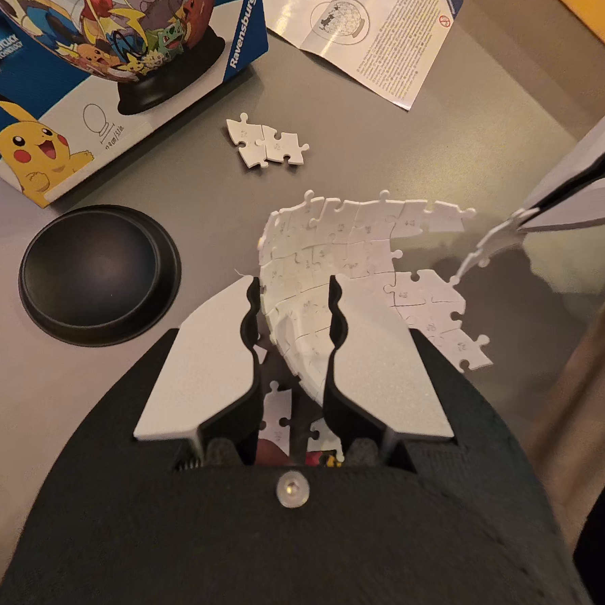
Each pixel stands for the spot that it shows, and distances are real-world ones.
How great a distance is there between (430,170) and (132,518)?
26.4 cm

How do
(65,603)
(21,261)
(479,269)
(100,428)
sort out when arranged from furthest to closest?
(479,269) > (21,261) > (100,428) > (65,603)

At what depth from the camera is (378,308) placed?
0.10 metres

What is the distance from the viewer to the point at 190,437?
0.06 meters

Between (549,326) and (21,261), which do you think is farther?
(549,326)

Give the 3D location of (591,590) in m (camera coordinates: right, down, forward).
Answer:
(0.171, 0.170, 0.169)

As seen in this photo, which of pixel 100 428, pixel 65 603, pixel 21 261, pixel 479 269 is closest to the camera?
pixel 65 603

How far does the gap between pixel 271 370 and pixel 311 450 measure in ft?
0.18

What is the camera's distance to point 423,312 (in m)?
0.17

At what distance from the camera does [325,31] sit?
22.7cm

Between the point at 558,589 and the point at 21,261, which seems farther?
the point at 21,261

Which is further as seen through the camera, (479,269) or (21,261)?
(479,269)

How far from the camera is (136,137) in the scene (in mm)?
169

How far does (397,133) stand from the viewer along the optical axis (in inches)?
8.82

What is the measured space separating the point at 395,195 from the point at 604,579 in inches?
10.66

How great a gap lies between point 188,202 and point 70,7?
96mm

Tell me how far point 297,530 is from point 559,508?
0.812 ft

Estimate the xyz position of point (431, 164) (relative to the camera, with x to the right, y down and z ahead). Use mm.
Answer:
(105, -113, 224)

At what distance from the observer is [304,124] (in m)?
0.21

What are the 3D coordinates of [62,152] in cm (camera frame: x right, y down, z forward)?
(-13.2, -8.3, 14.6)

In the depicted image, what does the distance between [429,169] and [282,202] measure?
12.6 centimetres

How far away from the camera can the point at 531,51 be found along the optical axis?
266 millimetres

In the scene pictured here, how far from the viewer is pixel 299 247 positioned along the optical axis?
0.474 feet
